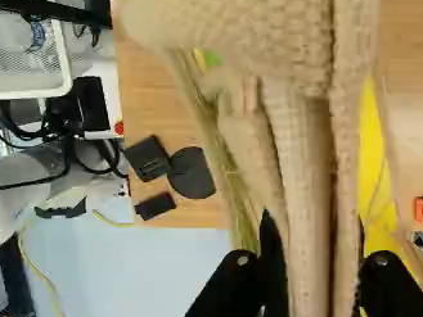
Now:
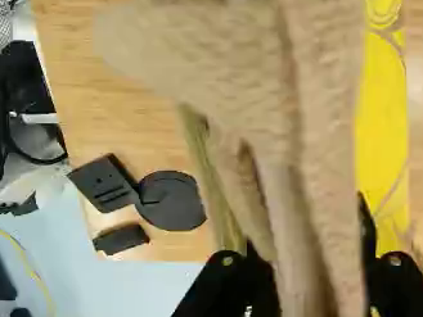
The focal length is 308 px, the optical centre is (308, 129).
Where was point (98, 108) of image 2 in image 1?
[148, 101]
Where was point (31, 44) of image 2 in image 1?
[98, 78]
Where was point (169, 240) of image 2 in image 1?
[190, 206]
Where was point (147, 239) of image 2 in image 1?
[174, 205]
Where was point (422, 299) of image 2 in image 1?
on the gripper
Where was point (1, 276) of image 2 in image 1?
out of view
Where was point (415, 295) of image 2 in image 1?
on the gripper
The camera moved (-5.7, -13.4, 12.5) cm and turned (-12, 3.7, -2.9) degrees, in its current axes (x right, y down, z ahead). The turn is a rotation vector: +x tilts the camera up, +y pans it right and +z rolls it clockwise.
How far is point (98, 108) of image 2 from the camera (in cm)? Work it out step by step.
Match in image 1: (148, 101)
Lens distortion: small
With the camera's turn undone = (148, 101) rotated by (12, -3.7, 2.9) degrees = (117, 22)
Shift in y = 22 − 108 = -86 px
Pixels from centre = 22 − 129 = -107 px
Depth = (focal length × move down − pixels from centre × move ahead) / shift = (308 × (-13.4) − (-107) × 12.5) / (-86) = (-4127.2 − (-1337.5)) / (-86) = -2789.7 / (-86) = 32.4 cm
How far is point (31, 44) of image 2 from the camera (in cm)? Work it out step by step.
Match in image 1: (98, 78)
Lens distortion: too large to triangulate
Depth ≈ 46.9 cm
